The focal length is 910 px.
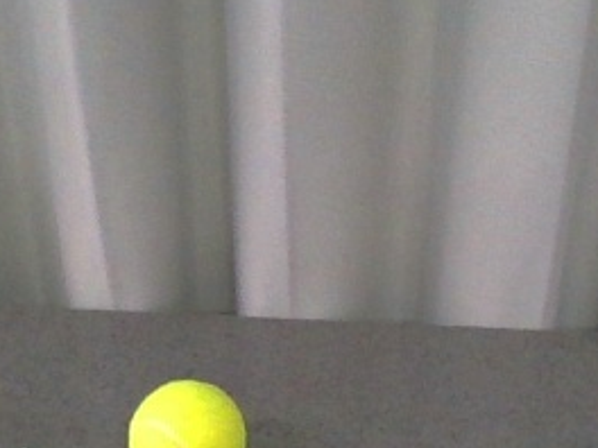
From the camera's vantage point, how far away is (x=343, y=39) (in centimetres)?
63.6

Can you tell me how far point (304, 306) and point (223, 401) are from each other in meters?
0.217

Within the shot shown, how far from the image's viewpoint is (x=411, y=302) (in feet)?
2.431

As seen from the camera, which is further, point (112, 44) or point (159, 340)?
point (159, 340)

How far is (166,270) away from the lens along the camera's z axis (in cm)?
73.6

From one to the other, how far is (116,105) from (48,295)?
0.192 metres

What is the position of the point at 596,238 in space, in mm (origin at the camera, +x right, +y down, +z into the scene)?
(235, 12, 711)

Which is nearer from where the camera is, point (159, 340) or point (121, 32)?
point (121, 32)

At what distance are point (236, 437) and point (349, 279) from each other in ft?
0.778

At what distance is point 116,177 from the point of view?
2.238 feet

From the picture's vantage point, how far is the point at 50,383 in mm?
634

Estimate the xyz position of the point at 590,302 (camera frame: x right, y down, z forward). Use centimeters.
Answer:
(24.0, 6.5, 73.7)

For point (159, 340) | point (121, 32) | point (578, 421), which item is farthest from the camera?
point (159, 340)

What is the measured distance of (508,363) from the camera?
673mm

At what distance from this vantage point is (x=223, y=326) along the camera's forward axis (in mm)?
718

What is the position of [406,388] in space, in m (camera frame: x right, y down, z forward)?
(0.077, 0.117, 0.635)

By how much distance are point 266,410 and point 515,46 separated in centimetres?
29.9

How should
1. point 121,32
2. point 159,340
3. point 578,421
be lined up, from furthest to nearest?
point 159,340 > point 121,32 > point 578,421

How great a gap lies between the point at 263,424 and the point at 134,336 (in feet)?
0.531

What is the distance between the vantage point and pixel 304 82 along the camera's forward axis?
64.1 centimetres

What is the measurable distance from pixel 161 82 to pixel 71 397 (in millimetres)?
235

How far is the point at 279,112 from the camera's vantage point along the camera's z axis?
0.647 meters
